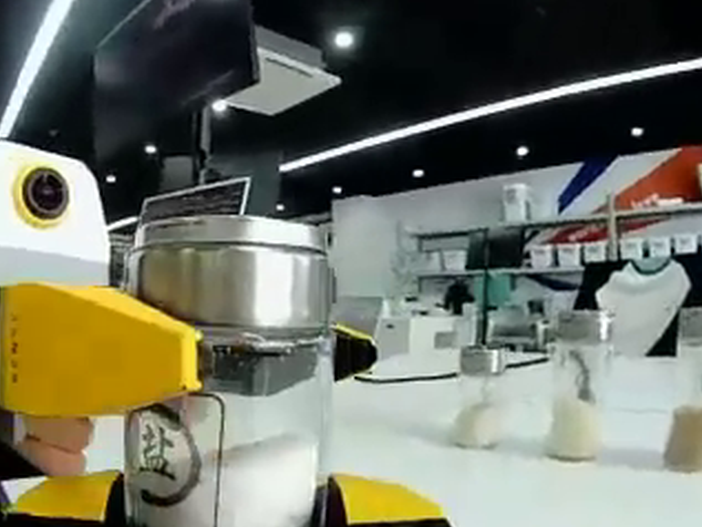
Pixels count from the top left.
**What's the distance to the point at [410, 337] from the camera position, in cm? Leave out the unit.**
353.2

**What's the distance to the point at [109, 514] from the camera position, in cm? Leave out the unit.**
8.0

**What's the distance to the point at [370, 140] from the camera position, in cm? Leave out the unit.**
477.8

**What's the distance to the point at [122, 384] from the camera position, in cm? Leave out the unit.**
6.1

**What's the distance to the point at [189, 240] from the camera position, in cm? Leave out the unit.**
8.4

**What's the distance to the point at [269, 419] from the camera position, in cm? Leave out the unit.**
8.3

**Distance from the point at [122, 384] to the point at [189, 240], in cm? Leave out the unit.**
3.2

